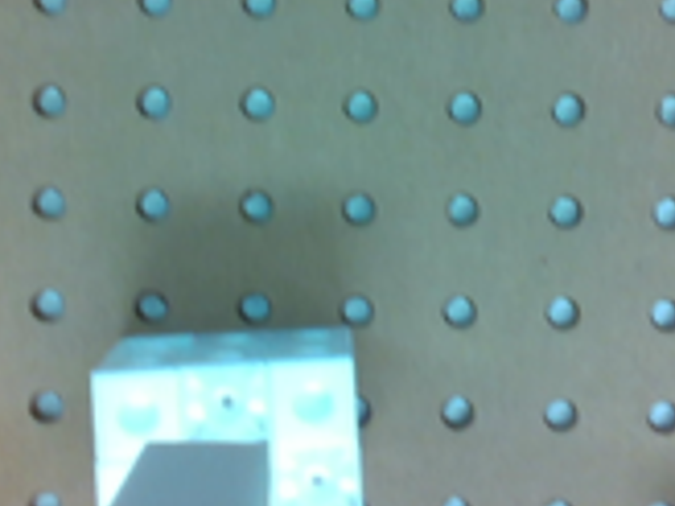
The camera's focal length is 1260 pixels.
(1) How far is the spot at pixel (598, 290) from me, looking through this camera, in cm? Format: JSON
Solution: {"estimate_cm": 30.3}
(2) How far is the spot at pixel (491, 203) from me, looking through this camera, in cm? Format: JSON
Solution: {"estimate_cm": 30.1}
(3) How far is the spot at pixel (557, 183) from me, looking through this camera, in cm? Format: JSON
Solution: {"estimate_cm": 30.1}
(4) How far is the spot at pixel (47, 178) from me, looking through this camera, in cm? Format: JSON
Solution: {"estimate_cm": 30.2}
(5) How far is the spot at pixel (360, 162) from me, looking through this camera, in cm? Format: JSON
Solution: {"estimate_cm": 30.1}
(6) How far is the spot at pixel (249, 18) from me, looking through this camera, in cm? Format: JSON
Solution: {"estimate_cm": 29.7}
(7) Could you estimate how far the spot at pixel (351, 425) is from the camera, in cm? Format: JSON
Solution: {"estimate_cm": 27.0}
(8) The spot at pixel (351, 425) and the spot at pixel (249, 18): distance, in cm? Format: JSON
Solution: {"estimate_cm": 9.9}
